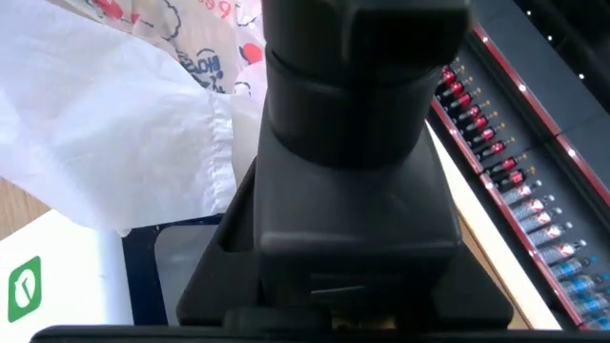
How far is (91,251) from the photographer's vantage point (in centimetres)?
10.4

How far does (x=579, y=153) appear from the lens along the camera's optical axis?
1029 millimetres

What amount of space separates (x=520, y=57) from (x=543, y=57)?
0.08 m

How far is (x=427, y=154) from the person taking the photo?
0.07 metres

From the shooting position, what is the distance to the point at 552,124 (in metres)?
1.09

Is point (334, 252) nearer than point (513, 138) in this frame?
Yes

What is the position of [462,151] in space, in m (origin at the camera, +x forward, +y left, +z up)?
(1.151, -0.588, 0.074)

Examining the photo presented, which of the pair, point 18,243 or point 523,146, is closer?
point 18,243

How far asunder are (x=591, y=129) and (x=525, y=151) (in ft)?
0.71

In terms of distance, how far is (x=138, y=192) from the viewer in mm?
96

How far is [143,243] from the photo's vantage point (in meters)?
0.12

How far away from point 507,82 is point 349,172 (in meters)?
1.43

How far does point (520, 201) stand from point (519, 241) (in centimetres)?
13.5

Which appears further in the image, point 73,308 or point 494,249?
point 494,249

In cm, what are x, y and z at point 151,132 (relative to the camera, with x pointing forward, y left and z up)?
(9.5, 4.7, 1.2)

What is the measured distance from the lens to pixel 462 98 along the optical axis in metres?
1.23

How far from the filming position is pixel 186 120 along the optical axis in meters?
0.10

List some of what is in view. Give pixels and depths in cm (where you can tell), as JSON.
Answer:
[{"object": "white box", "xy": [57, 276], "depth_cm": 10.3}, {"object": "bag", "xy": [113, 124]}, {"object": "scanner", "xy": [344, 171], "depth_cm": 7.0}]
